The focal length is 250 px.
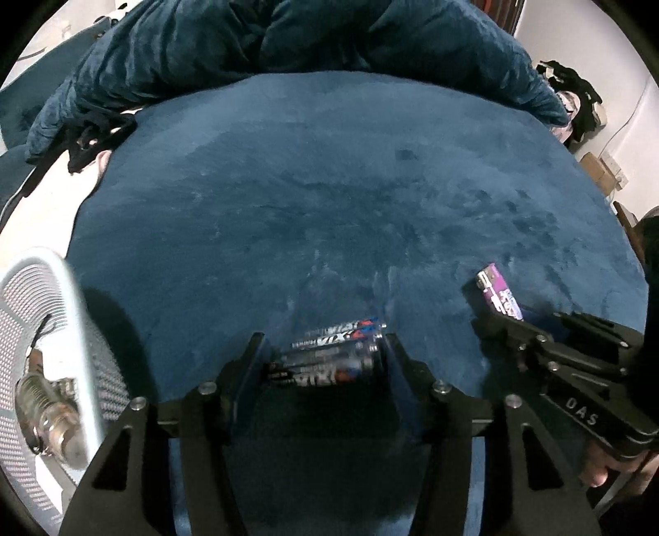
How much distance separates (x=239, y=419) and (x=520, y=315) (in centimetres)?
17.9

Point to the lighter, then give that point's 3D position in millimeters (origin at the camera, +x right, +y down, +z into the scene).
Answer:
(498,289), at (118, 10, 148)

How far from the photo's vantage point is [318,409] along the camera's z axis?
0.437 feet

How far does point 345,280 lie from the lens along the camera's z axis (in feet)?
0.575

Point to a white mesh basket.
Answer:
[41, 313]

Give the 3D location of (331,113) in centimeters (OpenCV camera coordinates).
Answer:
(0.4, -22.7, 30.4)

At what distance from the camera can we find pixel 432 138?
0.286m

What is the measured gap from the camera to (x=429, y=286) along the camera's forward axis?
175mm

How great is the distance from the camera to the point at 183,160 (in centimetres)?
24.5

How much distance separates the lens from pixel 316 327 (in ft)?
0.517

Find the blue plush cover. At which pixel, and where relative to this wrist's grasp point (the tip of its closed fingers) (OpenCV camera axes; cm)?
(330,186), offset (0.1, -11.6, 9.2)

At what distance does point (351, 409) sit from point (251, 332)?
3.06 inches

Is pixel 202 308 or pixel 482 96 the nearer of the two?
pixel 202 308

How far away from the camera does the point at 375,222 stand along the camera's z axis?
0.202 meters

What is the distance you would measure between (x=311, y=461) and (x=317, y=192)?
20.6 cm

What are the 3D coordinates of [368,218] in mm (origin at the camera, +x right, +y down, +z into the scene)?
(33, -47, 204)

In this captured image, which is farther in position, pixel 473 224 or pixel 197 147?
pixel 197 147

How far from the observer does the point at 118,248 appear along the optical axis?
0.176m

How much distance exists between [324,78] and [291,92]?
0.103m

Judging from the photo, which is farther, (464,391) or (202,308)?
(202,308)

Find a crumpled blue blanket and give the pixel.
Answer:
[288,41]
